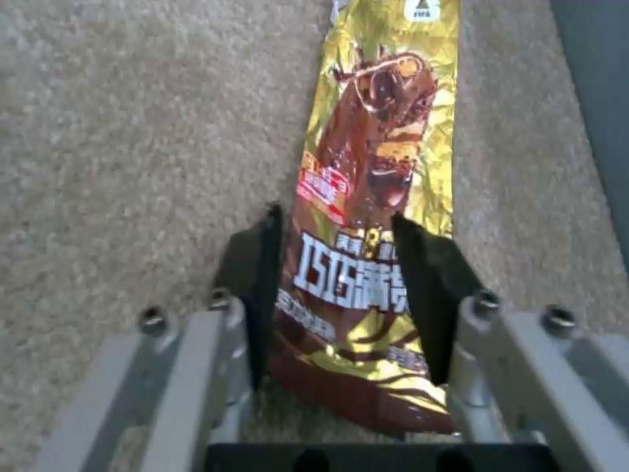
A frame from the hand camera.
1. camera to point (586, 29) distance pls
Use centimetres. Format: JSON
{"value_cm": 22.8}
2. camera to point (597, 240) distance pls
Use centimetres. Format: JSON
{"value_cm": 18.1}
3. camera to point (567, 156) distance pls
Use centimetres. Format: JSON
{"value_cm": 18.4}
